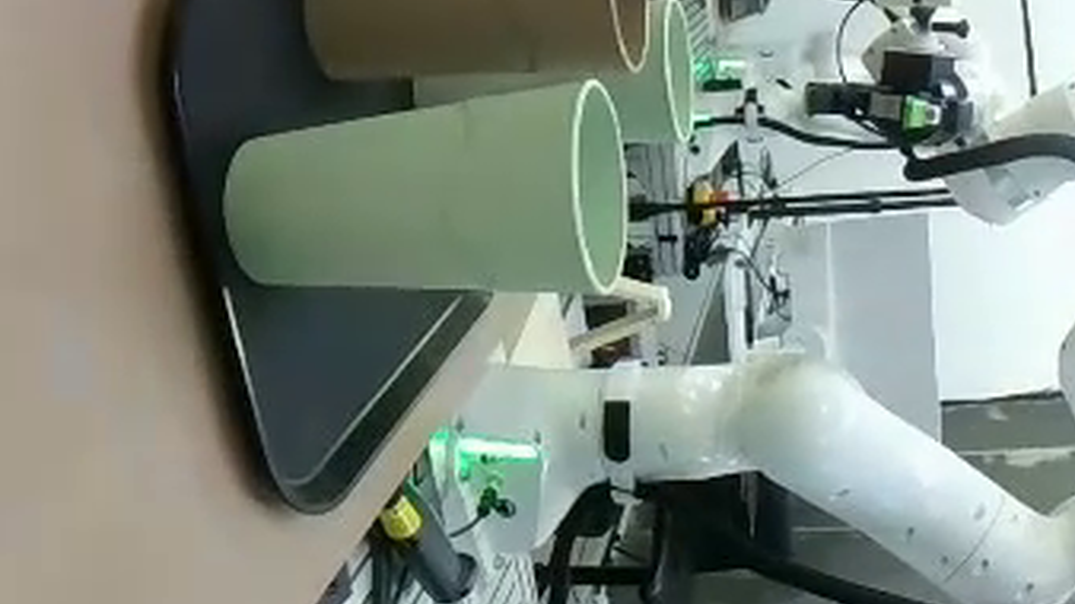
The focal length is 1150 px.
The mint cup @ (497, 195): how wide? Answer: About 6.9cm.
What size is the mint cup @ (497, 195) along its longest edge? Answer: 16.6cm, roughly.
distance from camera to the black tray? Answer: It's roughly 56.6cm from the lens.
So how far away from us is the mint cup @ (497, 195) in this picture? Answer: I'd say 41.7cm.
